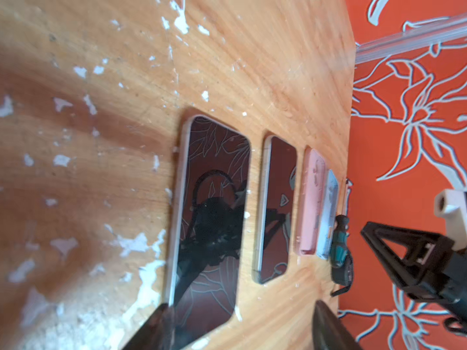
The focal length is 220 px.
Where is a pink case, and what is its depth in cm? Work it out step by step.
Location: (315, 172)
Edge pixels: (305, 254), (316, 151)
Size in the image = √((316 - 305)² + (254 - 151)²) = 104 px
True size ≈ 15.5 cm
Depth = focal length × true size / size in the image = 220 × 15.5 / 104 = 32.8 cm
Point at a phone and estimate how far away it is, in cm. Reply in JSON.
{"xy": [271, 234], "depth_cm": 23.8}
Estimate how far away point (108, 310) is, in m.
0.11
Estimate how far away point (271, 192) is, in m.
0.23
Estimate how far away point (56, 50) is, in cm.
9.1
